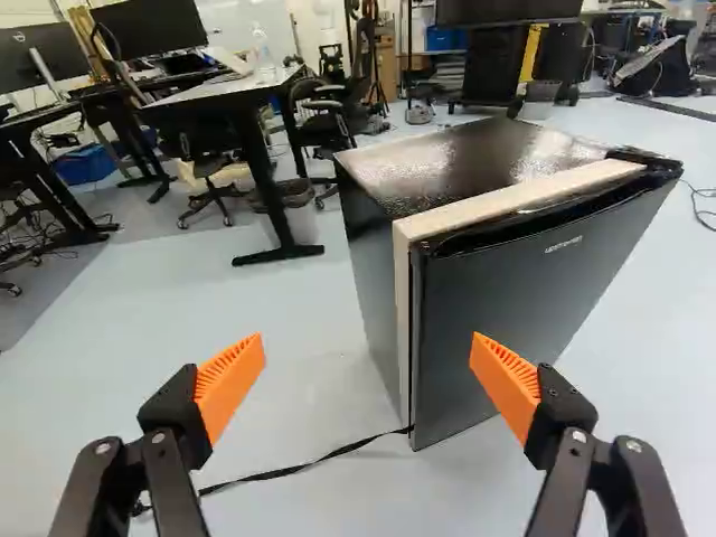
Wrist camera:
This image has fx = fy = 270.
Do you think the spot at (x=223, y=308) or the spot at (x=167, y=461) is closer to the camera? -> the spot at (x=167, y=461)
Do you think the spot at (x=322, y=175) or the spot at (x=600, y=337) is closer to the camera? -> the spot at (x=600, y=337)
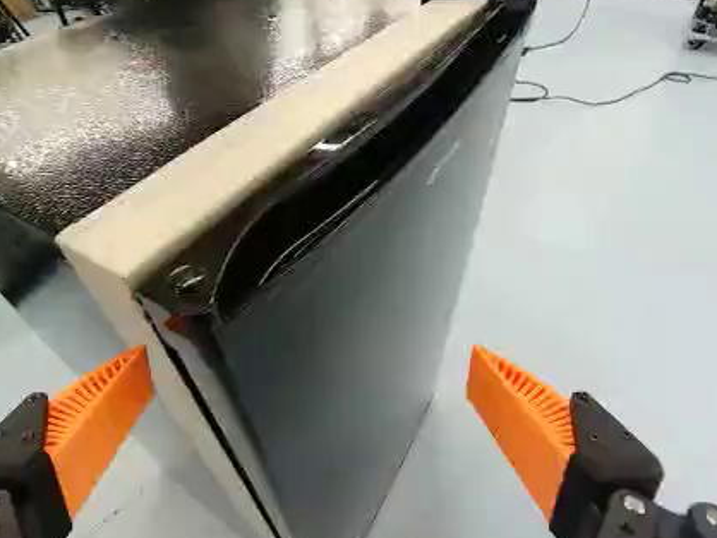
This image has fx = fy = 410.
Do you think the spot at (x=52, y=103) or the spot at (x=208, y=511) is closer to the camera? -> the spot at (x=52, y=103)
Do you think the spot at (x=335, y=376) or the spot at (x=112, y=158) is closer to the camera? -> the spot at (x=112, y=158)
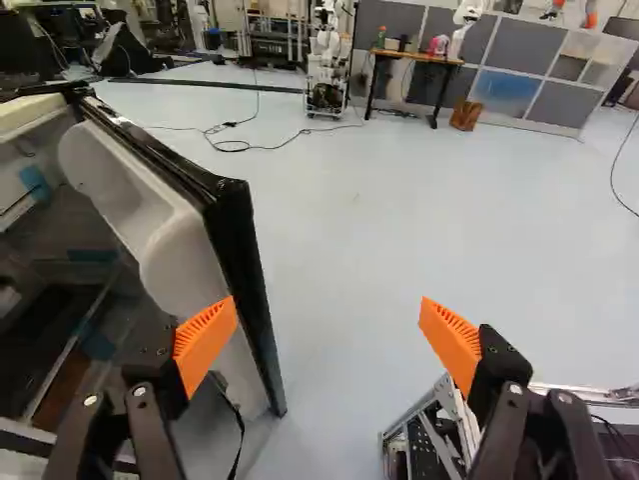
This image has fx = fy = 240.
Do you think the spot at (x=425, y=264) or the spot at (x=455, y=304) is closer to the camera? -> the spot at (x=455, y=304)
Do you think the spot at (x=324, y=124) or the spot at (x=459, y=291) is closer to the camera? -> the spot at (x=459, y=291)
